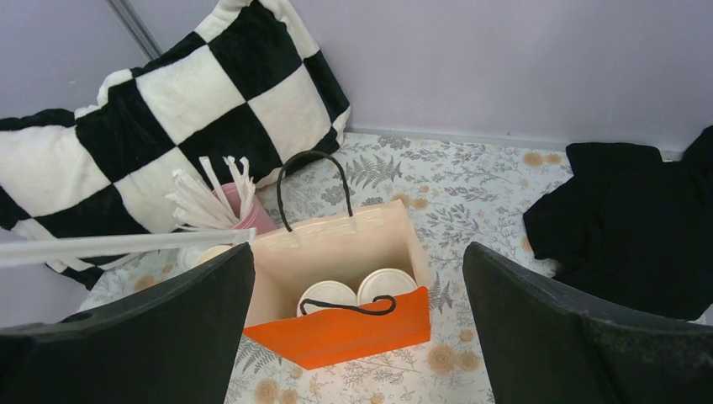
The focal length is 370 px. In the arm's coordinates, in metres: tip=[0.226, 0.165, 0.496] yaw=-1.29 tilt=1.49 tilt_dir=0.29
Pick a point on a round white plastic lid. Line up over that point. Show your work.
Round white plastic lid: at (387, 281)
Going straight down, the gripper lands at: (421, 403)
Offset right in the picture ≈ -0.027 m
Offset up in the picture ≈ 0.138 m
Picture right, in the arm's axes = (cos(yaw), sin(yaw)) = (cos(-1.29), sin(-1.29)) = (0.277, -0.961)
Picture up, in the arm's axes = (-sin(yaw), cos(yaw)) = (0.961, 0.277)
Move = offset right × picture right + offset up × picture up = -0.027 × (0.277, -0.961) + 0.138 × (0.961, 0.277) = (0.125, 0.064) m
Goal = tip + move = (0.226, 0.165) + (0.125, 0.064) = (0.351, 0.229) m
Length of the move = √(0.125² + 0.064²) = 0.140 m
Lined up before the move (within 0.02 m)? 0.140 ≥ 0.02, so no
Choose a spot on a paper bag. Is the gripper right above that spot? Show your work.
Paper bag: at (328, 248)
Going straight down, the gripper lands at: (421, 403)
Offset right in the picture ≈ -0.100 m
Offset up in the picture ≈ 0.170 m
Picture right, in the arm's axes = (cos(yaw), sin(yaw)) = (cos(-1.29), sin(-1.29)) = (0.277, -0.961)
Picture up, in the arm's axes = (-sin(yaw), cos(yaw)) = (0.961, 0.277)
Move = offset right × picture right + offset up × picture up = -0.100 × (0.277, -0.961) + 0.170 × (0.961, 0.277) = (0.136, 0.143) m
Goal = tip + move = (0.226, 0.165) + (0.136, 0.143) = (0.362, 0.308) m
Length of the move = √(0.136² + 0.143²) = 0.197 m
Lined up (within 0.02 m)? 0.197 ≥ 0.02, so no
